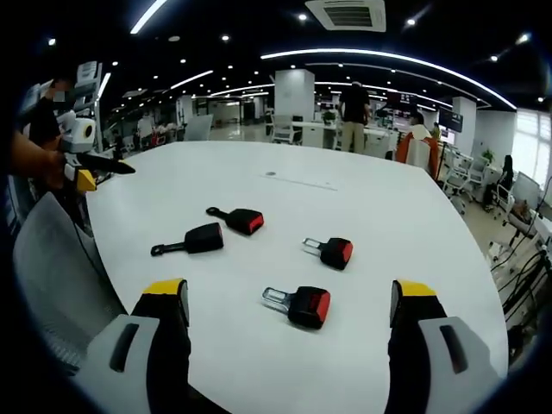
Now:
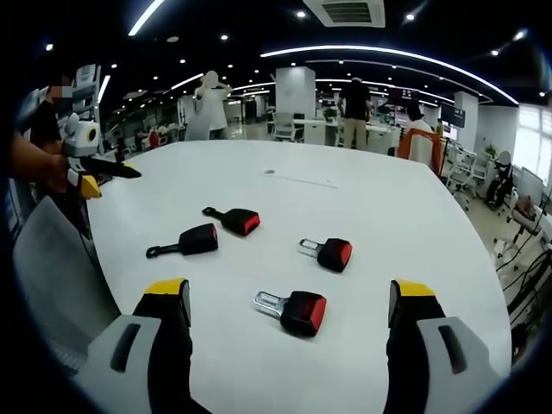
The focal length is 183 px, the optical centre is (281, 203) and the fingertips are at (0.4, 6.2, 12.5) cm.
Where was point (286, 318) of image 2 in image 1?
[293, 312]
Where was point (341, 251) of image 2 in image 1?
[343, 250]
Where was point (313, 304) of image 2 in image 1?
[319, 298]
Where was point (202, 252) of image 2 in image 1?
[207, 250]
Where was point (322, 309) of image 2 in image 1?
[327, 303]
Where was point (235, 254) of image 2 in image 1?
[240, 253]
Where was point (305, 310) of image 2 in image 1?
[311, 304]
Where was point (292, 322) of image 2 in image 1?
[299, 315]
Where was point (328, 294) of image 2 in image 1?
[331, 290]
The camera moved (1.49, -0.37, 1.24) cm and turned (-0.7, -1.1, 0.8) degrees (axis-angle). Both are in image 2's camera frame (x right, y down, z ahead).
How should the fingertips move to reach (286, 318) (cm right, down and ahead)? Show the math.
Same point in image 1: (293, 312)
Lens distortion: too large to triangulate
Estimated depth ≈ 18.2 cm
Right of the camera ≈ 0.5 cm
Down from the camera ≈ 13.5 cm
Offset = (right, down, depth) - fingertips = (0.5, 13.5, 18.2) - (0.4, 6.2, 12.5) = (0.1, 7.3, 5.7) cm
Would closing now pinch that exact spot? no
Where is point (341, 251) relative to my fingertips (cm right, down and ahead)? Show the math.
Same point in image 1: (343, 250)
Lens distortion: small
With the camera's turn undone = (343, 250) rotated by (0.7, 1.1, -0.8) degrees = (347, 247)
Disparity in x = 347 - 341 = 6 px, too small to triangulate
Estimated depth ≈ 27.3 cm
Right of the camera ≈ 9.5 cm
Down from the camera ≈ 7.7 cm
Offset = (right, down, depth) - fingertips = (9.5, 7.7, 27.3) - (0.4, 6.2, 12.5) = (9.1, 1.5, 14.8) cm
Would closing now pinch that exact spot? no
